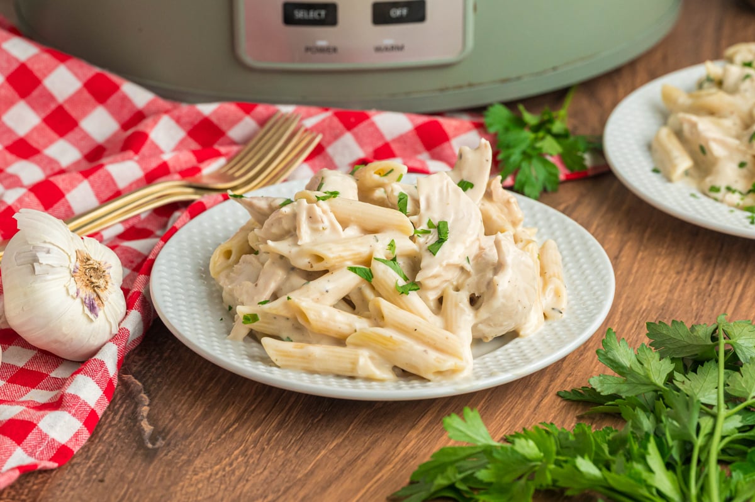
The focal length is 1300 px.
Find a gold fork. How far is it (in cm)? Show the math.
Position in the image: (196, 192)
Endpoints: (76, 231), (318, 140)
Size in pixels = sqrt((318 - 76)**2 + (231 - 140)**2) = 259 px
True size ~ 13.8 cm
Distance = focal length * true size / size in pixels = 1300 * 13.8 / 259 = 69.3 cm
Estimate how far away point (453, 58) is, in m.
0.73
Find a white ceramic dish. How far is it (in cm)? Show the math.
Position in the image: (252, 362)
Endpoints: (154, 302), (607, 313)
Size in pixels = sqrt((607 - 154)**2 + (313 - 302)**2) = 453 px
True size ~ 19.7 cm
Distance = focal length * true size / size in pixels = 1300 * 19.7 / 453 = 56.5 cm
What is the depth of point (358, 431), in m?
0.54
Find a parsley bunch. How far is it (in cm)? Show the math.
Position in the image: (535, 146)
Endpoints: (486, 121), (585, 168)
Size in pixels = sqrt((585 - 486)**2 + (168 - 121)**2) = 110 px
True size ~ 6.0 cm
Distance = focal length * true size / size in pixels = 1300 * 6.0 / 110 = 70.9 cm
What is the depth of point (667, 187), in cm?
67.0
